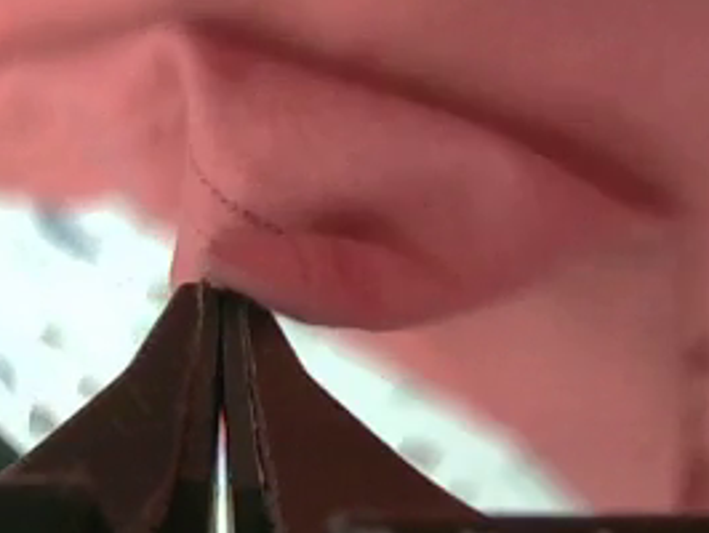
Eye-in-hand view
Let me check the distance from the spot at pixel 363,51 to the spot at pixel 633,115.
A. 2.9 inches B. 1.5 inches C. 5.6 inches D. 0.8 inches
B.
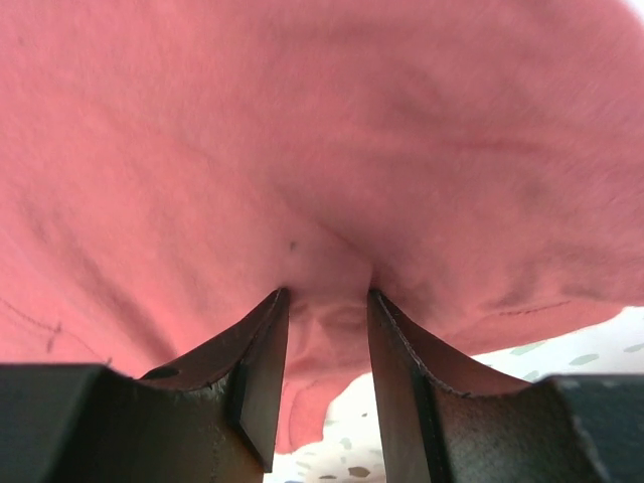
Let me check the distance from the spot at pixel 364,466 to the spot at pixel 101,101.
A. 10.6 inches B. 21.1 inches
A.
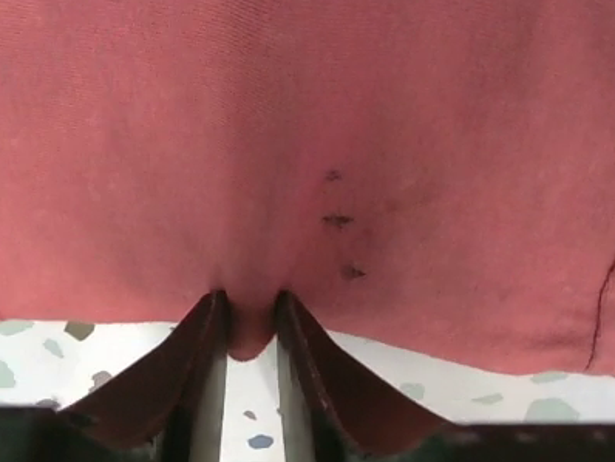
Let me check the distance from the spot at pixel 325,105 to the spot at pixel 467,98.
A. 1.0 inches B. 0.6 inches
A.
